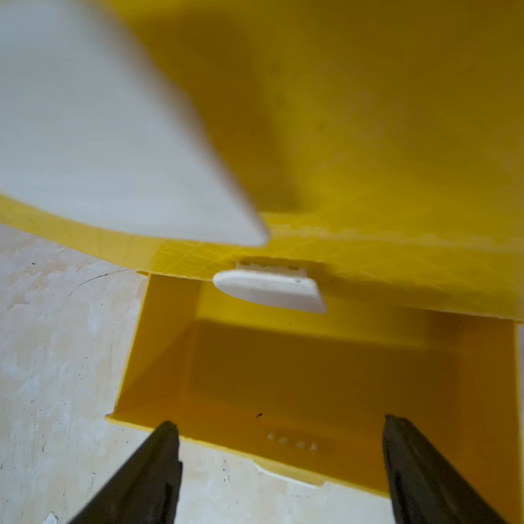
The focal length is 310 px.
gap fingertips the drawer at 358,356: 11.1cm
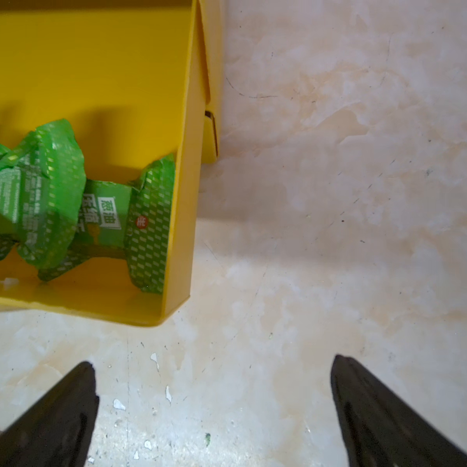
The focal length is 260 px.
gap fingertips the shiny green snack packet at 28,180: 12.5cm
